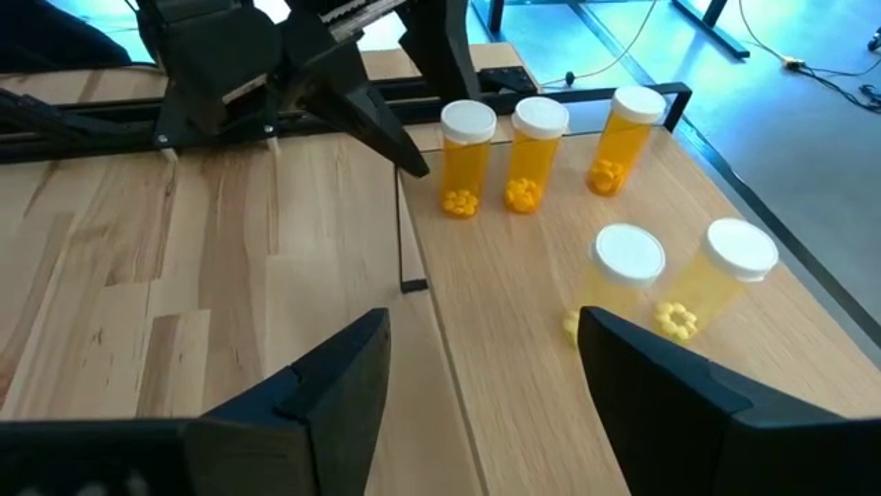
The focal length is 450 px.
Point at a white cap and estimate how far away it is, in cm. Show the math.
Location: (465, 116)
Opposite edges: (441, 122), (496, 122)
Apparent size = 496 - 441 = 55 px
Actual size ≈ 2.6 cm
Depth = focal length × actual size / apparent size = 450 × 2.6 / 55 = 21.3 cm
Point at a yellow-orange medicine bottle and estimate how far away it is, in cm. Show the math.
Location: (638, 102)
Opposite edges: (607, 196), (644, 87)
Apparent size = √((644 - 607)² + (196 - 87)²) = 115 px
Actual size ≈ 6.4 cm
Depth = focal length × actual size / apparent size = 450 × 6.4 / 115 = 25.0 cm
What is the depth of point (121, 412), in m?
0.314
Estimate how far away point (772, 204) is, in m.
1.750
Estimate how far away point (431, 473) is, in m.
0.305
